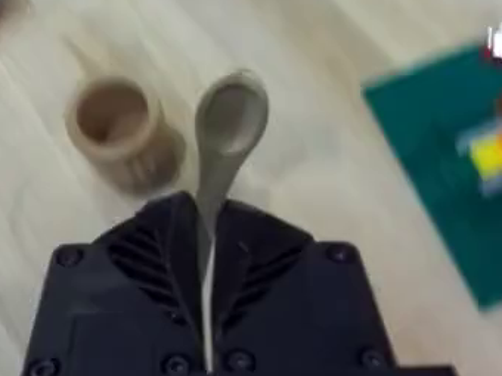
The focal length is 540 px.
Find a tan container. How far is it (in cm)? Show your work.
Pixel: (108, 133)
Edges: (84, 88), (170, 179)
Span in the image = sqrt((170 - 84)**2 + (179 - 88)**2) = 125 px
Actual span ~ 8.6 cm
Depth = focal length * actual span / span in the image = 540 * 8.6 / 125 = 37.2 cm
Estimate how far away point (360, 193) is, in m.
0.36
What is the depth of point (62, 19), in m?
0.42
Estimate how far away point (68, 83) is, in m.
0.40
